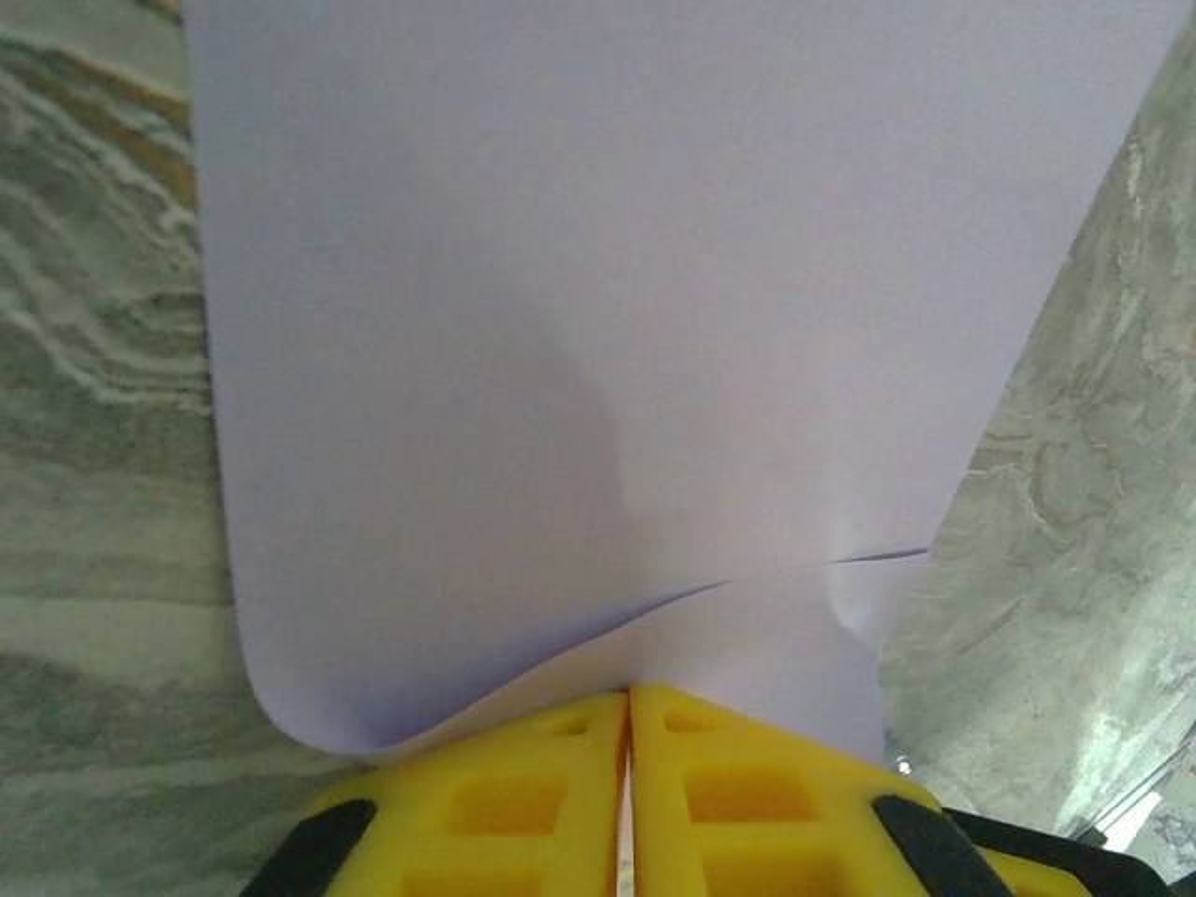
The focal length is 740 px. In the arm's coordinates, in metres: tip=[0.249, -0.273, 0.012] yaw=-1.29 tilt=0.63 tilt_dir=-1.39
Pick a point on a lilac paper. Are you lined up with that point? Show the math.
Lilac paper: pixel (559, 469)
Spot straight below the gripper: (617, 725)
Offset right in the image ≈ -0.007 m
Offset up in the image ≈ 0.041 m
Image right, in the arm's axes = (cos(yaw), sin(yaw)) = (cos(-1.29), sin(-1.29)) = (0.277, -0.961)
Image up, in the arm's axes = (-sin(yaw), cos(yaw)) = (0.961, 0.277)
Move = offset right × image right + offset up × image up = -0.007 × (0.277, -0.961) + 0.041 × (0.961, 0.277) = (0.037, 0.018) m
Target = tip + move = (0.249, -0.273) + (0.037, 0.018) = (0.286, -0.255) m
Length of the move = √(0.037² + 0.018²) = 0.041 m
Lined up (within 0.02 m)? 0.041 ≥ 0.02, so no
